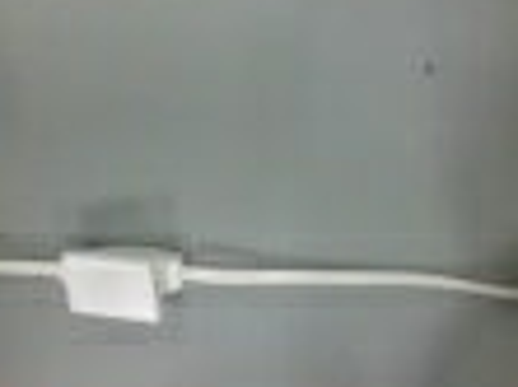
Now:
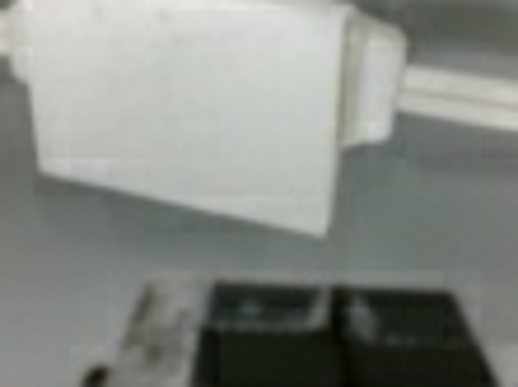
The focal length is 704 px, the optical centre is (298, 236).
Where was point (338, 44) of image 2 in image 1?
[152, 267]
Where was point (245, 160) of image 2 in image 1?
[131, 300]
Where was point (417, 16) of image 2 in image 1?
[188, 247]
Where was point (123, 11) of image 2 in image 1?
[92, 264]
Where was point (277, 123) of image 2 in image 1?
[139, 289]
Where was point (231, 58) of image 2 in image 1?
[123, 273]
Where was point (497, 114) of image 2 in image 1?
[212, 276]
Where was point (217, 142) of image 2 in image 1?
[122, 296]
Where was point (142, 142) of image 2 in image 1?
[100, 298]
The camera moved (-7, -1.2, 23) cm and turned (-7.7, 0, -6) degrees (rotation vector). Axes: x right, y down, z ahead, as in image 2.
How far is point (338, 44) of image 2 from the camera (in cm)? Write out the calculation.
Match in image 1: (152, 267)
Lens distortion: small
Corrected for the turn = (152, 267) rotated by (7.7, 0, 6) degrees = (154, 157)
Shift in x = 154 - 338 = -184 px
Pixels from centre = 154 - 298 = -144 px
Depth = (focal length · move right - pixels from centre · move ahead) / shift = (704 · (-7) - (-144) · 23) / (-184) = (-4928 - (-3312)) / (-184) = -1616 / (-184) = 8.8 cm
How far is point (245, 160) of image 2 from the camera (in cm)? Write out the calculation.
Match in image 1: (131, 300)
Lens distortion: small
Corrected for the turn = (131, 300) rotated by (7.7, 0, 6) degrees = (130, 188)
Shift in x = 130 - 245 = -115 px
Pixels from centre = 130 - 298 = -168 px
Depth = (focal length · move right - pixels from centre · move ahead) / shift = (704 · (-7) - (-168) · 23) / (-115) = (-4928 - (-3864)) / (-115) = -1064 / (-115) = 9.3 cm
